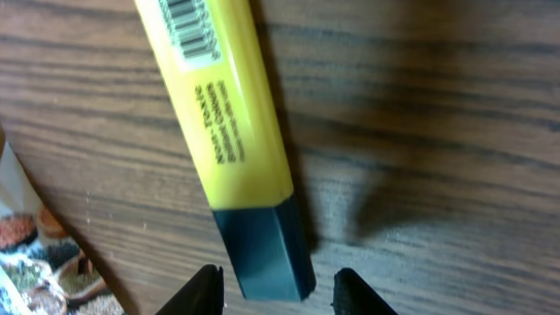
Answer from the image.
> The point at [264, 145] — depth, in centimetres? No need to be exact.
Maybe 8 centimetres.
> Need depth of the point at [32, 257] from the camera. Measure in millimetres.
The camera is 126 millimetres from the point at [32, 257].
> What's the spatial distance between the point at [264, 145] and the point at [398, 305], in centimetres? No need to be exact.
It's about 8 centimetres.
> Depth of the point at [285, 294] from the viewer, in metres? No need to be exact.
I'd say 0.09 metres.
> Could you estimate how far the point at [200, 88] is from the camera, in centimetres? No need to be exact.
About 8 centimetres.
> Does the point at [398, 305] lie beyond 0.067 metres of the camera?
Yes
